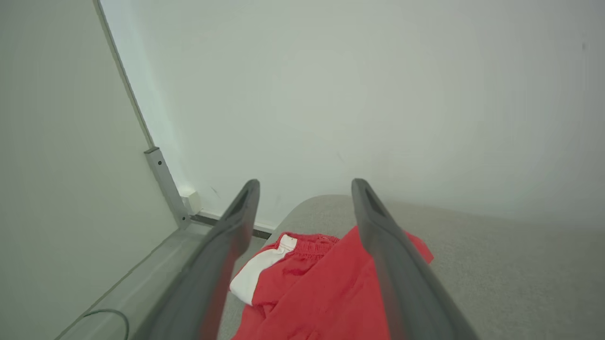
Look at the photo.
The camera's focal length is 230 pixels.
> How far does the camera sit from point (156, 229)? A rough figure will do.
roughly 76 centimetres
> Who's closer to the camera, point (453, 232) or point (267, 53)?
point (453, 232)
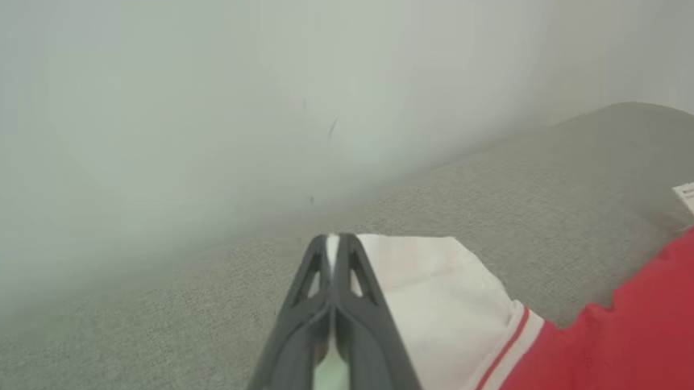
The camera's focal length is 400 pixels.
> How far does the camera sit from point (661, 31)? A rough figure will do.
roughly 74 centimetres
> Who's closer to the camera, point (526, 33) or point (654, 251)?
point (654, 251)
